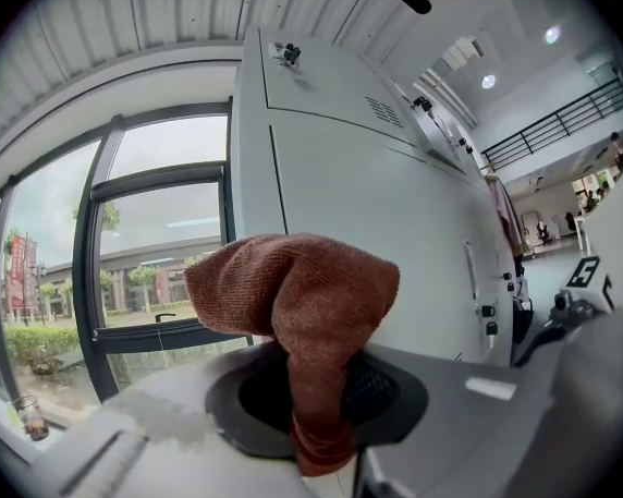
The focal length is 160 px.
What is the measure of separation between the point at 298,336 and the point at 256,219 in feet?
0.286

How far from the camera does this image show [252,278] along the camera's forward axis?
0.234 feet

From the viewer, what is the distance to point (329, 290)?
0.068m

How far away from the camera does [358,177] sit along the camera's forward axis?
159mm

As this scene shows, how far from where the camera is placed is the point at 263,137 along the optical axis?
0.131 m

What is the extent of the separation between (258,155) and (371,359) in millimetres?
161

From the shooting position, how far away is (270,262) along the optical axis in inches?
2.77

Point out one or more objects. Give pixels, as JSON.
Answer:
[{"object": "window", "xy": [118, 253]}]

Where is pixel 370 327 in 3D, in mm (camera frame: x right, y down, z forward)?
(28, 36, 69)

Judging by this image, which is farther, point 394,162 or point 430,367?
point 394,162

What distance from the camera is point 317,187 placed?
0.455 feet

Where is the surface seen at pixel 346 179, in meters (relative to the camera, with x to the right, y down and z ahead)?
(0.035, -0.069, 0.153)

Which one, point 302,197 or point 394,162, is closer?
point 302,197

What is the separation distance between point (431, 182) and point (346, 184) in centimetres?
19.4

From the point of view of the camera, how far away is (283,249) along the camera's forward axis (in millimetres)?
71

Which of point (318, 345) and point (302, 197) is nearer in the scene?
point (318, 345)

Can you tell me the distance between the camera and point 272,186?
0.412 ft

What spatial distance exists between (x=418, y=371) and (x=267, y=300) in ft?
0.238
